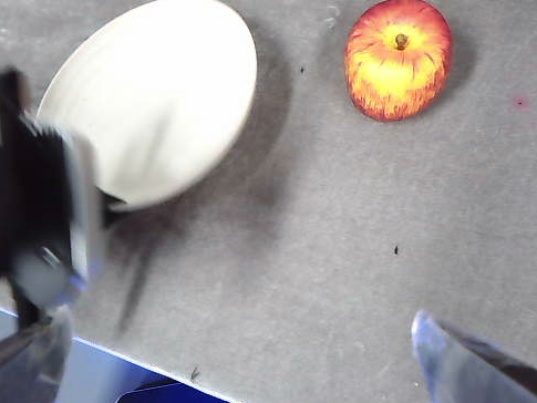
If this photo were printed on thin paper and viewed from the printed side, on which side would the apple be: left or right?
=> right
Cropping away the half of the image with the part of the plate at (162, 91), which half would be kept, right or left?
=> right
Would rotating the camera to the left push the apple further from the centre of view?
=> yes
